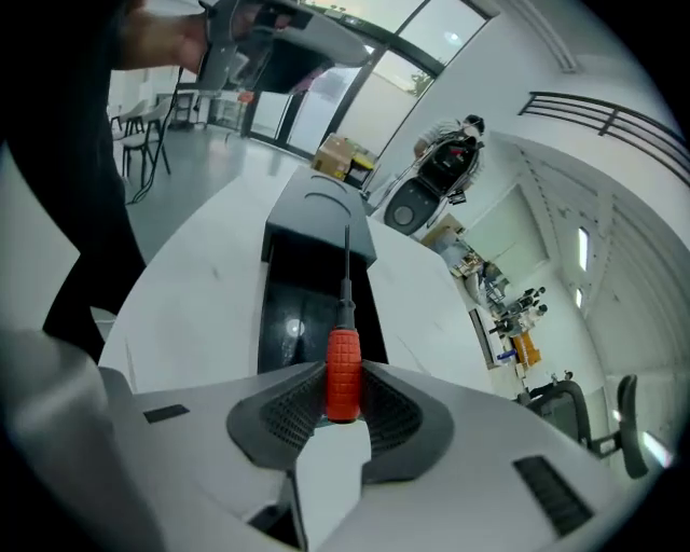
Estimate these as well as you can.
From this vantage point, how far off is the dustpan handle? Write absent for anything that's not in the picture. absent
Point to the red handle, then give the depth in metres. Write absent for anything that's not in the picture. (343, 371), 0.09 m
